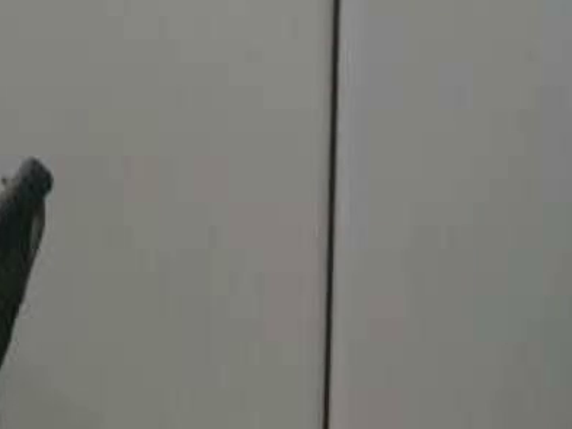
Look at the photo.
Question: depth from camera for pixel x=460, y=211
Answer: ~0.761 metres

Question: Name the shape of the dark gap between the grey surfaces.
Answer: A thin, nearly straight line

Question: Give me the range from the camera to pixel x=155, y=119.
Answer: ~0.734 metres

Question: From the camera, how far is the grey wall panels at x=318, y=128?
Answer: ~0.743 metres

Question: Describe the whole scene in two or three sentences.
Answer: Plain, flat grey surfaces fill most of the view, divided by a thin dark vertical line right of the middle. At the left edge, a dark object with a rounded tip, probably part of the gripper, reaches into view. The picture is dim and a little blurry, and the surfaces look bare.

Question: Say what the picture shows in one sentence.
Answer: A dim, close view of plain grey panel-like surfaces with a dark narrow gap between them, and a dark gripper-like part at the left edge.

